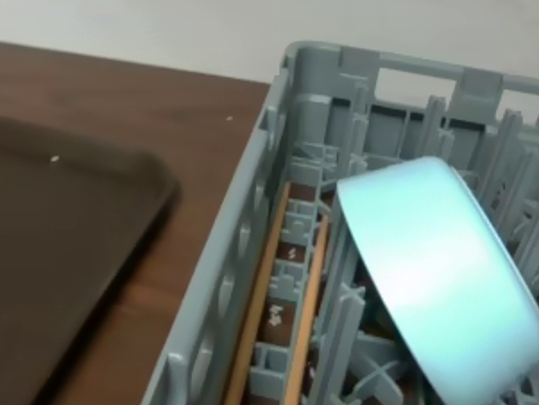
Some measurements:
From end to end, how long is the white bowl located at <455, 296>?
Options: 9.7 centimetres | 88.0 centimetres | 20.3 centimetres | 42.2 centimetres
9.7 centimetres
